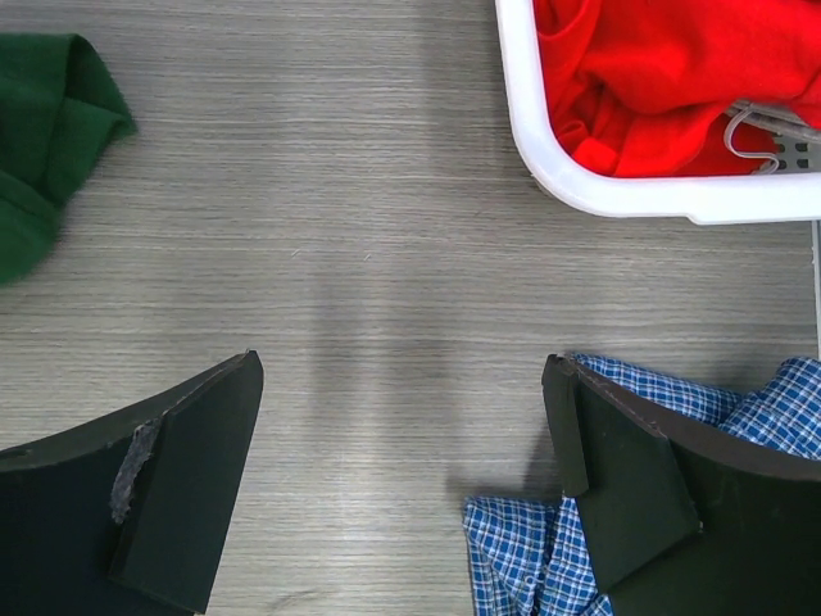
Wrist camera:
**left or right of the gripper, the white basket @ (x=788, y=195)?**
right

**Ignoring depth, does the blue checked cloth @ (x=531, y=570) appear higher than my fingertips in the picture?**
no

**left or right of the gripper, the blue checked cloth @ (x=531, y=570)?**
right

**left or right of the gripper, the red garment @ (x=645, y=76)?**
right

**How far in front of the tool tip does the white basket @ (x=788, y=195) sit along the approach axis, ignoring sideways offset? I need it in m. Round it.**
about 0.06 m

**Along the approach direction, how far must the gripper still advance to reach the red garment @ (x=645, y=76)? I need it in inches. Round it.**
about 4 in

